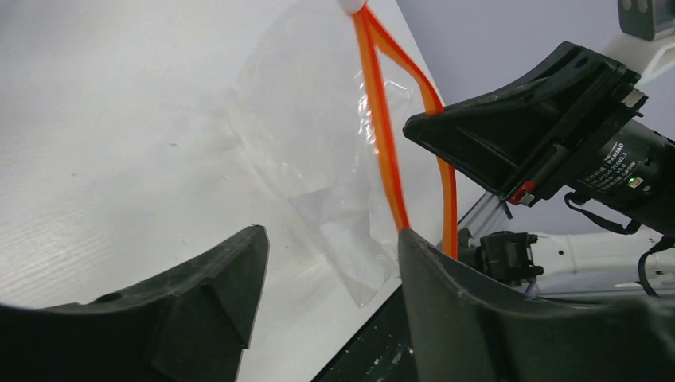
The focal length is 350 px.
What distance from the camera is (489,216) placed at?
77.7 cm

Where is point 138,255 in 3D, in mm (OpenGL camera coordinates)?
(-187, -55, -313)

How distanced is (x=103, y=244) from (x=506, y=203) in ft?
2.687

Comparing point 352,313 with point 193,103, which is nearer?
point 193,103

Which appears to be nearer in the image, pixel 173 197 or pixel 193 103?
pixel 173 197

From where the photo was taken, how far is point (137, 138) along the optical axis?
33.8cm

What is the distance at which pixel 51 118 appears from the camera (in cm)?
29.7

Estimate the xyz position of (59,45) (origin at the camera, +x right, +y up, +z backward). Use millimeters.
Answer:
(-261, 138, -314)

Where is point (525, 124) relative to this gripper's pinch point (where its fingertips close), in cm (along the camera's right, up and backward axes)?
(12.1, 6.1, -6.8)

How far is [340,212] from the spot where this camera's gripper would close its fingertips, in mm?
337

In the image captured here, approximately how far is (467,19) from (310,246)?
59.4 centimetres

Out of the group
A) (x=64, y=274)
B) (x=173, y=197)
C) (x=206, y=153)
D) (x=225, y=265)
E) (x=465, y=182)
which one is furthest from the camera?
(x=465, y=182)

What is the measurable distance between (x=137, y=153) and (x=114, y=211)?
0.061 metres

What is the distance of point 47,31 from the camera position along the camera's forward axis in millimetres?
312

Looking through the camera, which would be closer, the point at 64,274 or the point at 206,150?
the point at 64,274

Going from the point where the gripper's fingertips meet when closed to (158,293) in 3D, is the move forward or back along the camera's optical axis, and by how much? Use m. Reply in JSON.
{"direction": "back", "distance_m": 0.074}

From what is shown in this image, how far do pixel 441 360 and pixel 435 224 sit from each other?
572mm

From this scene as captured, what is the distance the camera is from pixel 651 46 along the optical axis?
200 mm

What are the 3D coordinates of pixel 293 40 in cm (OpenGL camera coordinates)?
(-7.3, 23.3, -51.6)

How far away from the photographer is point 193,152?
0.371 meters

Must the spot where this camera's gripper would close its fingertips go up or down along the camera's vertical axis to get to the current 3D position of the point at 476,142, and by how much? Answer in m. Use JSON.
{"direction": "up", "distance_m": 0.052}

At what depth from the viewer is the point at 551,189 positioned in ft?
0.725

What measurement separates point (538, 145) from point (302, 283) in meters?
0.300

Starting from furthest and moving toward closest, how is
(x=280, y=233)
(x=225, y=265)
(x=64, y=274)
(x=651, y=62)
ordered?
(x=280, y=233)
(x=64, y=274)
(x=651, y=62)
(x=225, y=265)

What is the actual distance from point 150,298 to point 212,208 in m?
0.315

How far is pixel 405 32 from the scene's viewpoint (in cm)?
75.0

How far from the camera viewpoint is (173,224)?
340 mm
